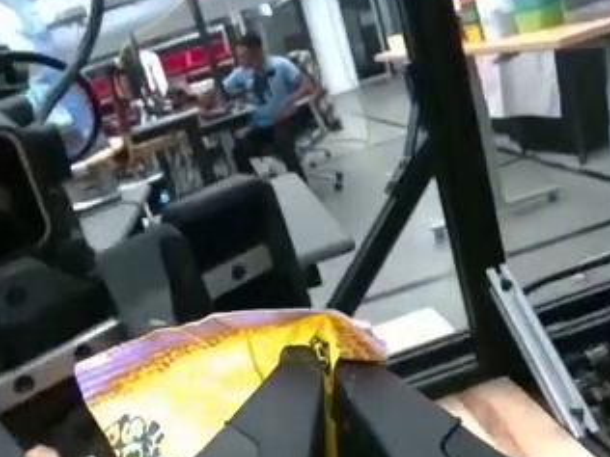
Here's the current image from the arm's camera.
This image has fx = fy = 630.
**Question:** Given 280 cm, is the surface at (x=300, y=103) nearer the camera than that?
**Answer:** nope

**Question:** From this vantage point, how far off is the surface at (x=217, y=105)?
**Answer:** 443 cm

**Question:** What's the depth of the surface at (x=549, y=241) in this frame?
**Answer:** 305 cm

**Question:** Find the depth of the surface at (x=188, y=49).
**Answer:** 467 cm

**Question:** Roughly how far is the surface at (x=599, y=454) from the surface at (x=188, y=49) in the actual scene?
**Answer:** 460 cm

